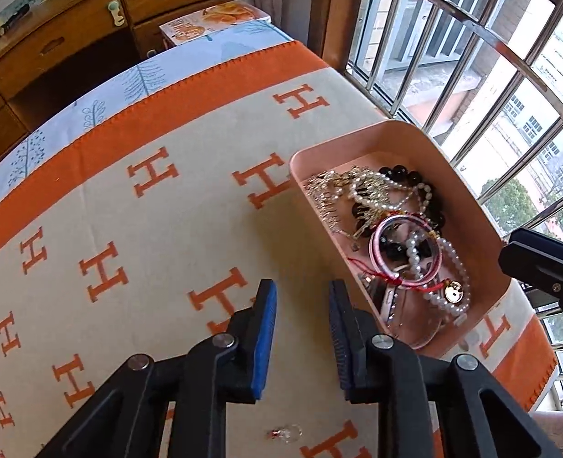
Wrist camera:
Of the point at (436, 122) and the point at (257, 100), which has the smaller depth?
the point at (257, 100)

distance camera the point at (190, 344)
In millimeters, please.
195 mm

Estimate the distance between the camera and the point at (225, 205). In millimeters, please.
238 mm

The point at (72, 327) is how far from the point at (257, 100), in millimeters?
301 mm

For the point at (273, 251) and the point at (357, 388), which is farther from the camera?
the point at (273, 251)

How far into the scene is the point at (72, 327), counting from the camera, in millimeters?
194 mm

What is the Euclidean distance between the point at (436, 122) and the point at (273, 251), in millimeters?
608 mm

